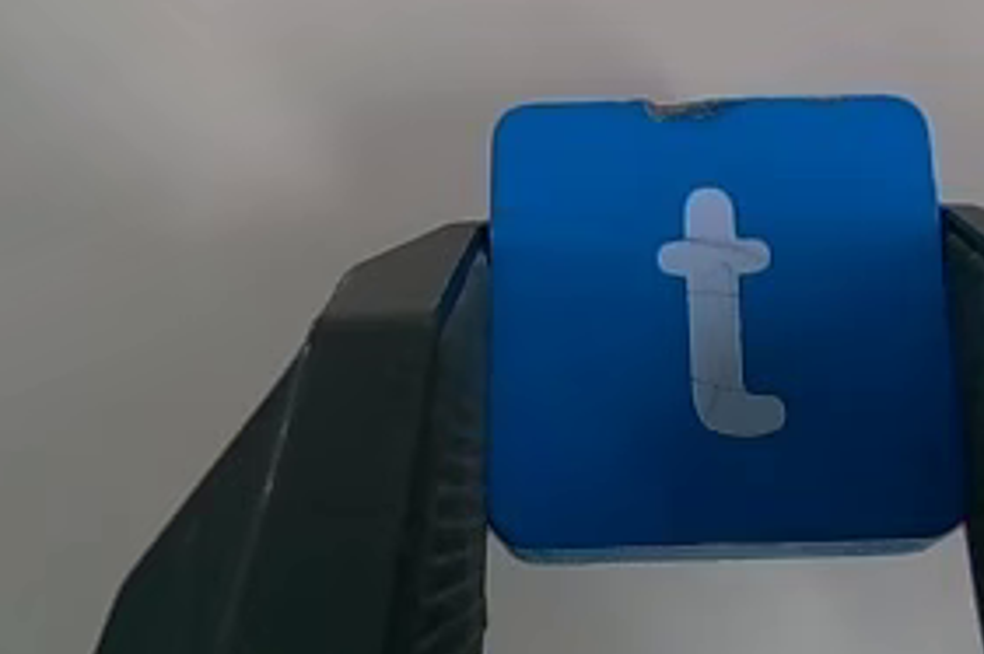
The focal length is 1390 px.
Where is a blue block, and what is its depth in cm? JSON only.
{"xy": [719, 316], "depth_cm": 9.4}
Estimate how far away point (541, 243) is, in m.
0.097
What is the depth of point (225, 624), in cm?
6.2
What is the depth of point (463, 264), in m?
0.089
